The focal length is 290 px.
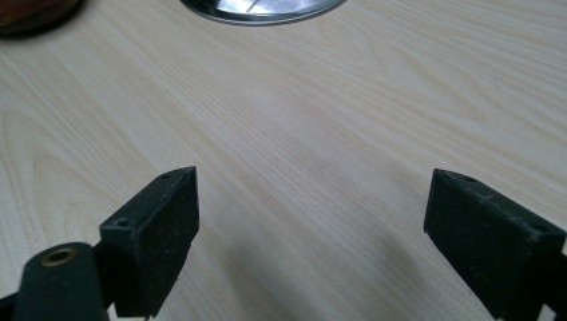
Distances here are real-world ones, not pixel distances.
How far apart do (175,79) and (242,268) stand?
11.7cm

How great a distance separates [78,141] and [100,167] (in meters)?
0.024

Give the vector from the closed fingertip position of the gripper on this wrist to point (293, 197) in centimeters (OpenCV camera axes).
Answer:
(-0.4, 1.0, 1.5)

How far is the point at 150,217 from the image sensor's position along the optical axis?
63 millimetres

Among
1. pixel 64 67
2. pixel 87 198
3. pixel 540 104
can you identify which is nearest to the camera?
pixel 87 198

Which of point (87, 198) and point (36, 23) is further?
point (36, 23)

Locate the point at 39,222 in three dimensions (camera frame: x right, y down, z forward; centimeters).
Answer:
(-10.5, 2.7, 12.4)

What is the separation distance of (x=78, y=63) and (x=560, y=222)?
264mm

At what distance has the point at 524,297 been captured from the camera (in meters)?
0.061

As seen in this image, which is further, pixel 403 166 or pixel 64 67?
pixel 64 67

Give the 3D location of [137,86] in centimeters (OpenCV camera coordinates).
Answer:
(-8.5, -4.3, 16.9)

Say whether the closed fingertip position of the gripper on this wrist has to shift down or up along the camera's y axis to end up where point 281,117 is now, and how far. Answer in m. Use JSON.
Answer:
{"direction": "up", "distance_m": 0.029}

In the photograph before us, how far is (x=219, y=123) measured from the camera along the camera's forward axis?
0.495 feet

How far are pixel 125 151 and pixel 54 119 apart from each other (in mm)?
51

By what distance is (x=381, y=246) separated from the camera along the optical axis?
0.114 meters

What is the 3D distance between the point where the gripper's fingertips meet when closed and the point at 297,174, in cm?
2.1

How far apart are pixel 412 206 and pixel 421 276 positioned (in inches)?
1.11

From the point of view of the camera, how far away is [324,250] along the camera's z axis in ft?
0.374

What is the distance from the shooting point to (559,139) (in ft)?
0.458

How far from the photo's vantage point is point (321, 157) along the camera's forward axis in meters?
0.138

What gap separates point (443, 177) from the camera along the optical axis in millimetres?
82

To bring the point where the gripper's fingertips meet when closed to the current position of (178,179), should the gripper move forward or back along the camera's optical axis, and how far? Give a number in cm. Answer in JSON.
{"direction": "back", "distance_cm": 3.3}

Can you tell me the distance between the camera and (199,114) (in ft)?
0.508

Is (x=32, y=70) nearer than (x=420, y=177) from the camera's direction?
No

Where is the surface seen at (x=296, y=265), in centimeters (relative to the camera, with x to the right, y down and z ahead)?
(0.5, 4.0, 11.1)

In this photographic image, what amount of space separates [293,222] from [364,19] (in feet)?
0.504

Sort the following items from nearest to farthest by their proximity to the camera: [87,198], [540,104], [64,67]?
1. [87,198]
2. [540,104]
3. [64,67]
